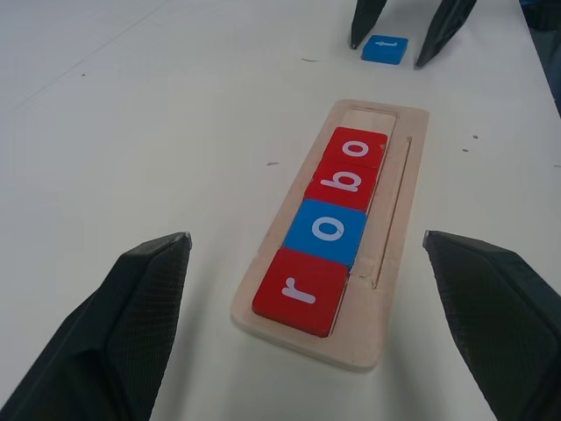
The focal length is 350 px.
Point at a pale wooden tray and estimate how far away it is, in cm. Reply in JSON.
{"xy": [353, 346], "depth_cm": 11.6}
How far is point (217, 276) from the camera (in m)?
0.14
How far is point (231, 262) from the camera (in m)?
0.15
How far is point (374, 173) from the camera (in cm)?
16.6
